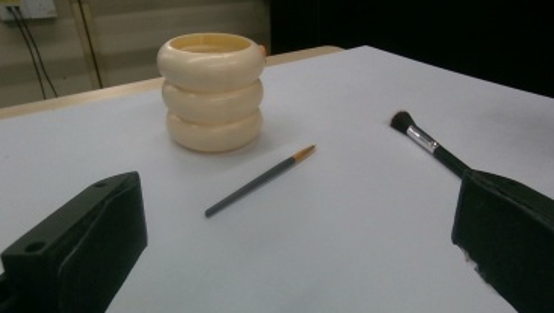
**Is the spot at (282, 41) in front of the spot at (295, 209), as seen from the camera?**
Nope.

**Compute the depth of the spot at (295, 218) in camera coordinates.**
26.0 cm.

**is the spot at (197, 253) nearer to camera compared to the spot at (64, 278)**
Nope.

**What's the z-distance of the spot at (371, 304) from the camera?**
20.1 cm.

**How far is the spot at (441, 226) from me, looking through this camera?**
26.3 cm.

